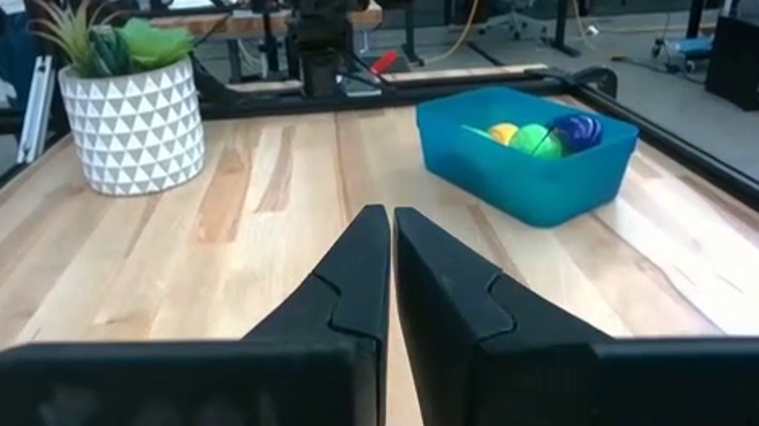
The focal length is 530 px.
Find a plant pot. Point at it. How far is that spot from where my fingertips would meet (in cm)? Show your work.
Where the fingertips would meet: at (404, 228), depth ≈ 10.9 cm
Plant pot: at (134, 116), depth ≈ 50.8 cm
Forward = object depth - fingertip depth = 50.8 - 10.9 = 39.9 cm
Right of the fingertips ≈ -22.1 cm
Down from the fingertips ≈ -4.0 cm
Distance = √(forward² + right² + down²) = √(39.9² + (-22.1)² + (-4.0)²) = 45.8 cm
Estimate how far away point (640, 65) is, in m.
4.14
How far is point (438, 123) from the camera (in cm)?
51.7
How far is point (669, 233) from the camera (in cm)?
42.7
